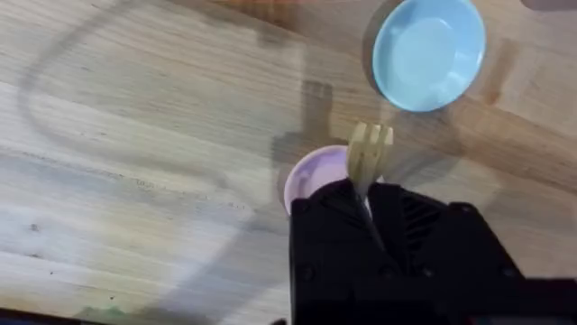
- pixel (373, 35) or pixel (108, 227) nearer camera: pixel (373, 35)
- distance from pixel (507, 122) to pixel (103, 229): 337 mm
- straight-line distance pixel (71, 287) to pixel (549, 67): 427 mm
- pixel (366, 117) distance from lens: 251 mm
